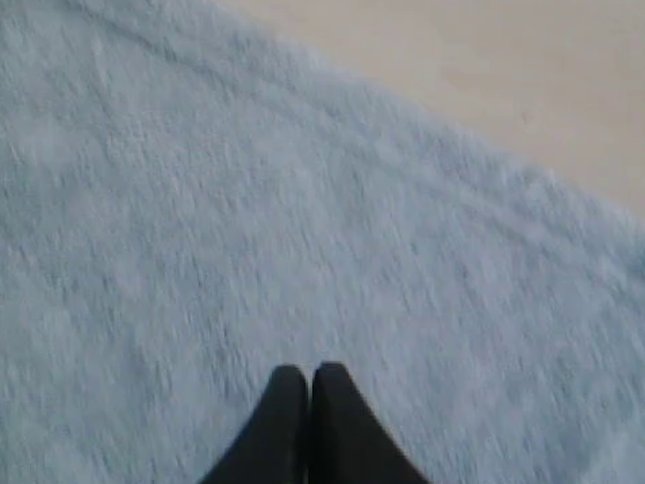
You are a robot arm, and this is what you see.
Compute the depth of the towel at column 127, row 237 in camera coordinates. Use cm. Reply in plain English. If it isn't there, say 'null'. 20 cm, roughly.
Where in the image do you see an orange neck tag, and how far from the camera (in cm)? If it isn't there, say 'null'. null
